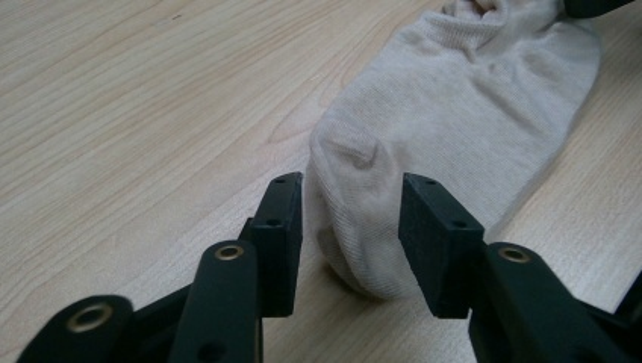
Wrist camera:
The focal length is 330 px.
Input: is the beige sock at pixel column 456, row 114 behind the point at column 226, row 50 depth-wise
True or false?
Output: False
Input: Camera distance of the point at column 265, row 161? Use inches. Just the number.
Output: 5.8
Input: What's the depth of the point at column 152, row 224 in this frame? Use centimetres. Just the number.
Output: 13.6
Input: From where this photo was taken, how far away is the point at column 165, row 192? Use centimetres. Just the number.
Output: 14.2
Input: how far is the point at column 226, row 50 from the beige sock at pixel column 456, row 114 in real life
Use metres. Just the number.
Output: 0.125
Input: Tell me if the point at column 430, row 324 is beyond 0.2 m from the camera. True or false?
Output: False
